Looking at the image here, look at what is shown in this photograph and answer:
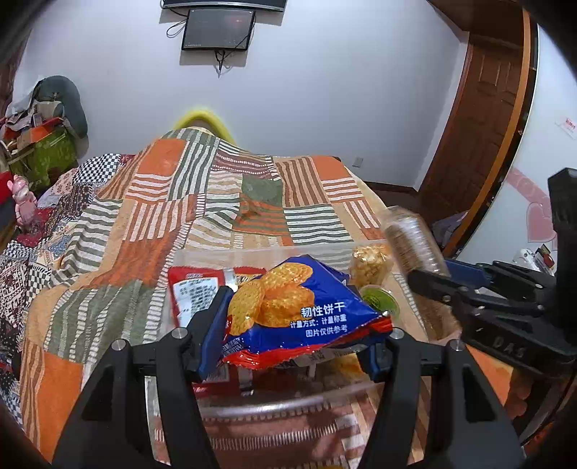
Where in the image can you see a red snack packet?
(194,288)

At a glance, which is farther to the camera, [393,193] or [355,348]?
[393,193]

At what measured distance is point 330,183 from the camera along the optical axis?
24.50 inches

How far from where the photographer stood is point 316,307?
0.280 ft

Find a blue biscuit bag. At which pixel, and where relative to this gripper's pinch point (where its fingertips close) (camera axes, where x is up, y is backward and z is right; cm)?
(303, 310), offset (0.4, 4.5, 0.6)

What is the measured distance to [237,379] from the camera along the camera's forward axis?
0.126 meters

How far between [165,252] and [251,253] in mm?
169

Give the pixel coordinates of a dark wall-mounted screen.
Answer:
(218,28)

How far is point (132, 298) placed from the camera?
21.4cm

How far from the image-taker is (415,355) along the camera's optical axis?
6.1cm

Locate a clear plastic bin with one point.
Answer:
(288,407)

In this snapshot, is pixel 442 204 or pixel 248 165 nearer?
pixel 248 165

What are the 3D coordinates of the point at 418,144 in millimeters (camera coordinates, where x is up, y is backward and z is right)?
(882, -1791, 1268)

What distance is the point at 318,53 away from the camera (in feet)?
3.610

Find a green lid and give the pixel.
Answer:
(379,299)

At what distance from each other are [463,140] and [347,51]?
129.2 centimetres

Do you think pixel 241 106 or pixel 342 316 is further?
pixel 241 106

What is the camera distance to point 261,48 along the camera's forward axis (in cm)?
100.7

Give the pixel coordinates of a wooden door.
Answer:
[479,119]

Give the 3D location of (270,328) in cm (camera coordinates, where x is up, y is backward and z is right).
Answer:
(-3.9, -8.6, -0.8)

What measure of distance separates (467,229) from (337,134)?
3.797ft

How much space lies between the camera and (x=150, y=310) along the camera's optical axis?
22.1cm
